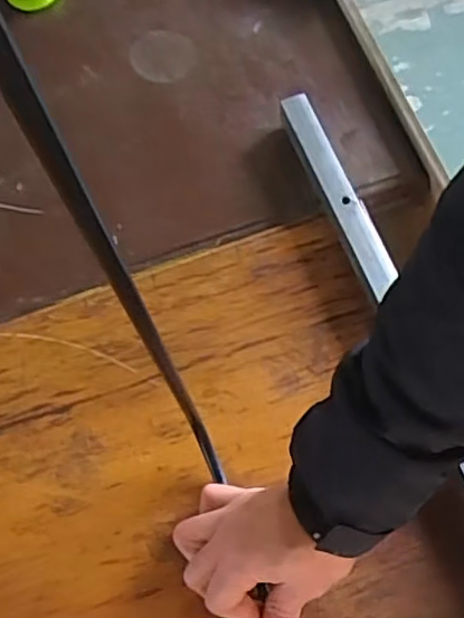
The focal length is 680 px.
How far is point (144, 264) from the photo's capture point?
0.653 metres

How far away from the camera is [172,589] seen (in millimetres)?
515

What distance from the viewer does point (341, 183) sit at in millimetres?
642

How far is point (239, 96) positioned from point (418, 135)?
0.595ft

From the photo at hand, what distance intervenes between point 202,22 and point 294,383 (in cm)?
40.9

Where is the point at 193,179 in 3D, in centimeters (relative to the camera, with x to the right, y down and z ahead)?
(-3.3, -11.9, 70.4)

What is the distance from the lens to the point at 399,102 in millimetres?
698

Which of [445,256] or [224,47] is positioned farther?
[224,47]

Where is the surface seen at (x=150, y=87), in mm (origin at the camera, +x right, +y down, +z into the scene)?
(-76, -212, 750)

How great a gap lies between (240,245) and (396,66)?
1257 millimetres

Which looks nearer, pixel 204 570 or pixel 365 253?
pixel 204 570

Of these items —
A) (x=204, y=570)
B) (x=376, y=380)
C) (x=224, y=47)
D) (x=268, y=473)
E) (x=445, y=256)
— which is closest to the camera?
(x=445, y=256)

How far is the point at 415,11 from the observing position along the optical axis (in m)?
1.795

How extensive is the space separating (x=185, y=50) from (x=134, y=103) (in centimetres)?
8.0

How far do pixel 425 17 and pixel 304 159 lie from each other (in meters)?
1.315

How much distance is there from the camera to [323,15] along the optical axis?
762mm

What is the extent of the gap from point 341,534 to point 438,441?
0.091 m

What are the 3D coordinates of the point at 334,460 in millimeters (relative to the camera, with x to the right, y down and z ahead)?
(67, 98, 428)

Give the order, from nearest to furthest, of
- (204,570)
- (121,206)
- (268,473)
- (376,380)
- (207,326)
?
1. (376,380)
2. (204,570)
3. (268,473)
4. (207,326)
5. (121,206)

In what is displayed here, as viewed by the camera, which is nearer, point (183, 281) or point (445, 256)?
point (445, 256)

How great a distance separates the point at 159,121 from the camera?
0.729 m

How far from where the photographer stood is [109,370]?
23.87 inches

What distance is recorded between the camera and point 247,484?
21.47 inches
